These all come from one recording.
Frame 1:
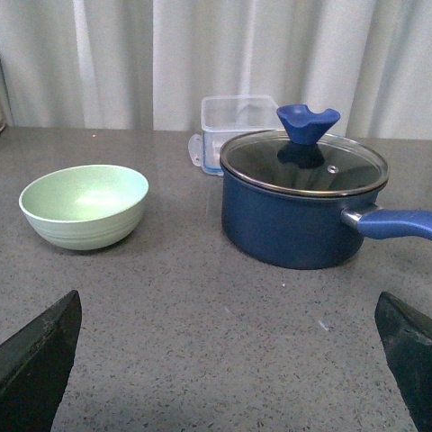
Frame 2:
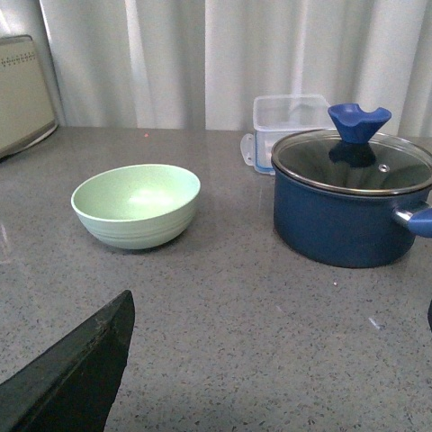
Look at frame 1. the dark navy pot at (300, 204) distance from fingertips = 23 centimeters.
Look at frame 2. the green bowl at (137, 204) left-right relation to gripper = Left.
